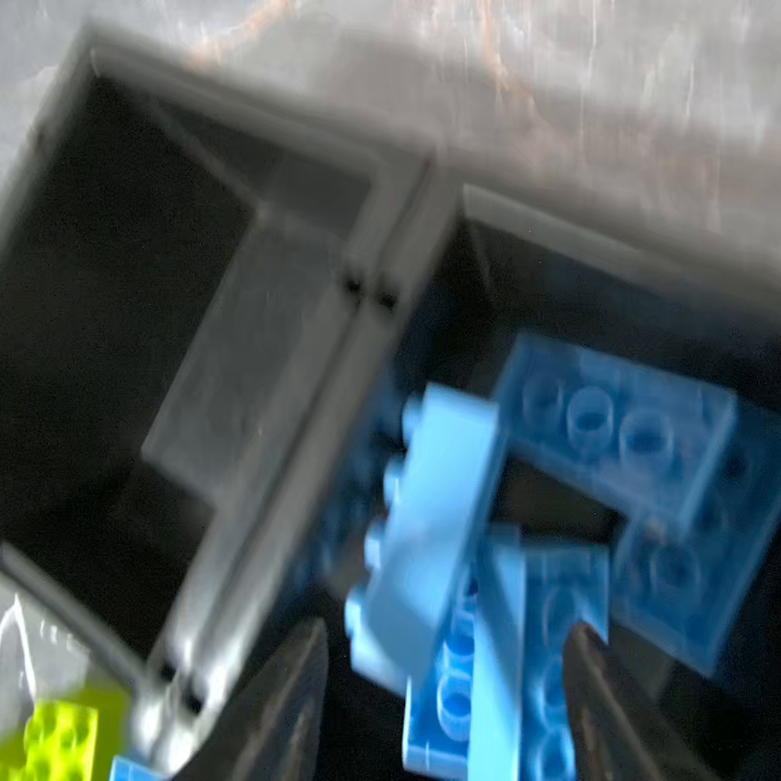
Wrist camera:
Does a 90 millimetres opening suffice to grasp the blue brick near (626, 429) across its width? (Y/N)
Y.
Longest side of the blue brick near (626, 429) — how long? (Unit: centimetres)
6.0
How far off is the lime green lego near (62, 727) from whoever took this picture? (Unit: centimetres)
16.7
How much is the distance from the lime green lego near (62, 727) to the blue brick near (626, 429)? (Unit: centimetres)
23.0
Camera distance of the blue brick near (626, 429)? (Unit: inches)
4.6
